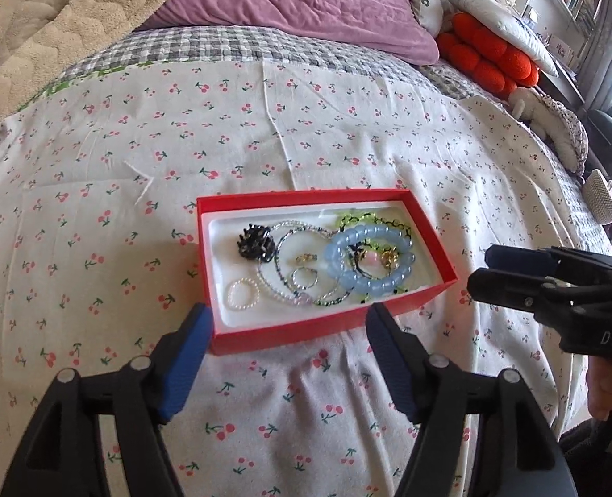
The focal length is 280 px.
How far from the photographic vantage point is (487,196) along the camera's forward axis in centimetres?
36.2

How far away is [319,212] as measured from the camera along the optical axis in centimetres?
20.3

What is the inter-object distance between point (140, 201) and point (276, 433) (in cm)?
21.0

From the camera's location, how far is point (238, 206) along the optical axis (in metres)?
0.18

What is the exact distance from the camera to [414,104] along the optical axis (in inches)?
15.83

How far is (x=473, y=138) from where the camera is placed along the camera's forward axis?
1.430ft

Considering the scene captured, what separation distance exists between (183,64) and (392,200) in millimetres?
307

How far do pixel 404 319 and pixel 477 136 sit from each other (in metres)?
0.45

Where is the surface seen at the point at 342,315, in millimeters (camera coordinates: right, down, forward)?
(21, 38, 151)

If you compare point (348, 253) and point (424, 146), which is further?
point (424, 146)

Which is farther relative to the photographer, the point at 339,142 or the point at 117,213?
the point at 339,142

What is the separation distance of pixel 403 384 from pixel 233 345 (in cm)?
10.5

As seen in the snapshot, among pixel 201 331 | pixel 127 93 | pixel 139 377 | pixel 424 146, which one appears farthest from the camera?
pixel 424 146

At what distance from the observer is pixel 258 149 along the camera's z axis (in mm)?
270

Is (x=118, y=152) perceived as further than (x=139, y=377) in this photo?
Yes

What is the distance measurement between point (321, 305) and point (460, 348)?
5.61 inches

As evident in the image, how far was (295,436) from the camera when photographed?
0.15 meters

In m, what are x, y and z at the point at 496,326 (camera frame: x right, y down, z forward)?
(0.207, 0.085, 0.237)

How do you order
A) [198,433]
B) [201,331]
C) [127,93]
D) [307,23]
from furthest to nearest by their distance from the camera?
[307,23]
[127,93]
[198,433]
[201,331]

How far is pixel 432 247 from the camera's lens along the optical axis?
208 mm

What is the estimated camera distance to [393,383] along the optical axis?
0.08 meters

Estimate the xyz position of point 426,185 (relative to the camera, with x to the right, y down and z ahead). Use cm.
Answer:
(15.6, -7.9, 32.3)

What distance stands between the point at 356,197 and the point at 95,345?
0.23 metres
